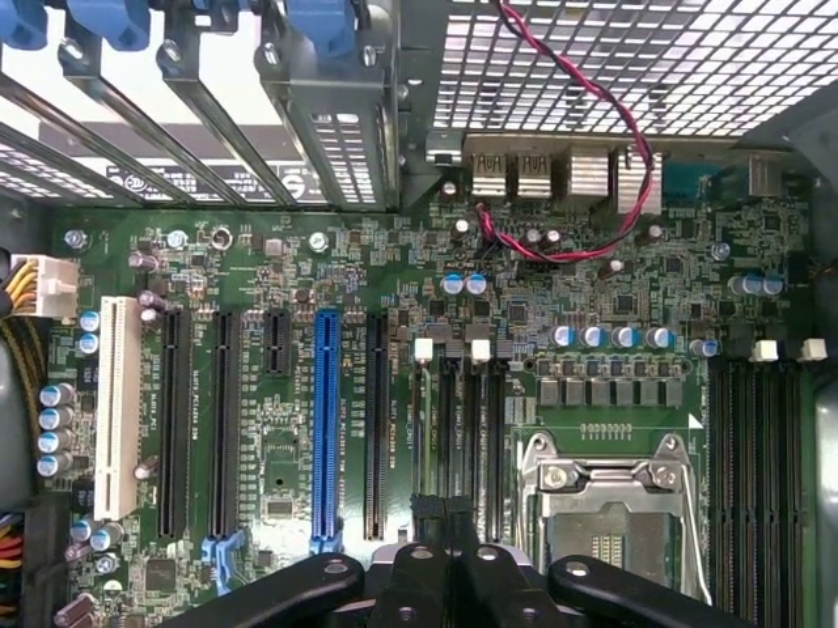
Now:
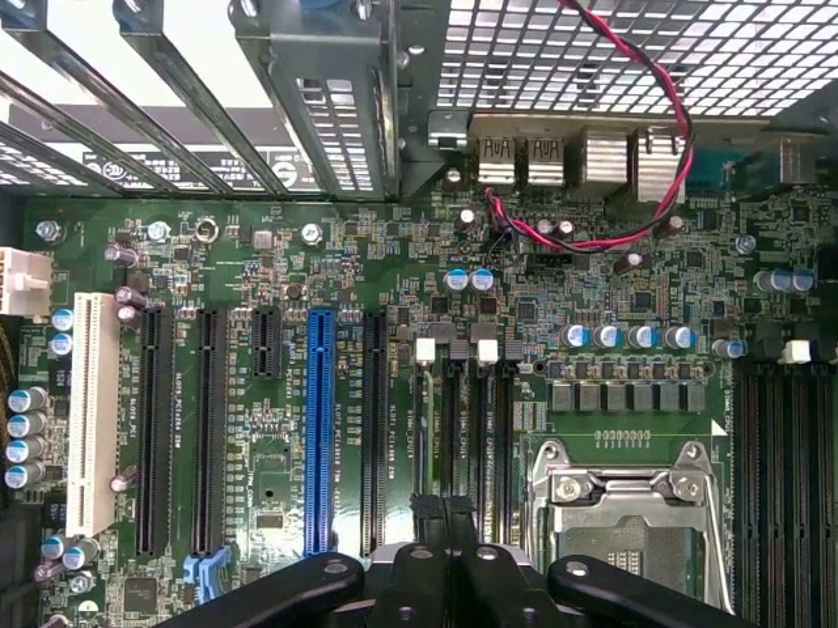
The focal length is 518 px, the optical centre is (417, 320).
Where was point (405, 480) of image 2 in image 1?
[404, 469]
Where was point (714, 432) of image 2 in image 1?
[691, 425]
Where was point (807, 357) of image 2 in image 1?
[774, 356]
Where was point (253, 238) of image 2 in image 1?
[264, 246]
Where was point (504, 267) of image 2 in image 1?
[497, 272]
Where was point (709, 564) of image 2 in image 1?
[685, 547]
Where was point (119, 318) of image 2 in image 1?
[142, 320]
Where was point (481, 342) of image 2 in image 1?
[474, 341]
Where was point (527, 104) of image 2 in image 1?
[516, 125]
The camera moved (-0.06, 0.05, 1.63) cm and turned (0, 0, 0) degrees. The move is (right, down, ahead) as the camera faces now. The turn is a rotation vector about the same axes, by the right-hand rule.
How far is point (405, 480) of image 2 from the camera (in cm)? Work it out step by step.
Match in image 1: (404, 469)
Lens distortion: small
With the camera's turn undone = (404, 469) rotated by (0, 0, 0) degrees = (404, 469)
Parallax in y = 469 - 480 = -11 px
Pixels from centre = 469 - 320 = 149 px
Depth = (focal length × move down - pixels from centre × move ahead) / parallax = (518 × 0.05 - 149 × 1.63) / (-11) = (25.9 - 242.87) / (-11) = -216.97 / (-11) = 19.7 cm
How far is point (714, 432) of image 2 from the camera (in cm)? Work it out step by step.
Match in image 1: (691, 425)
Lens distortion: small
With the camera's turn undone = (691, 425) rotated by (0, 0, 0) degrees = (691, 425)
Parallax in x = 691 - 714 = -23 px
Pixels from centre = 691 - 417 = 274 px
Depth = (focal length × move right - pixels from centre × move ahead) / parallax = (518 × (-0.06) - 274 × 1.63) / (-23) = (-31.08 - 446.62) / (-23) = -477.7 / (-23) = 20.8 cm
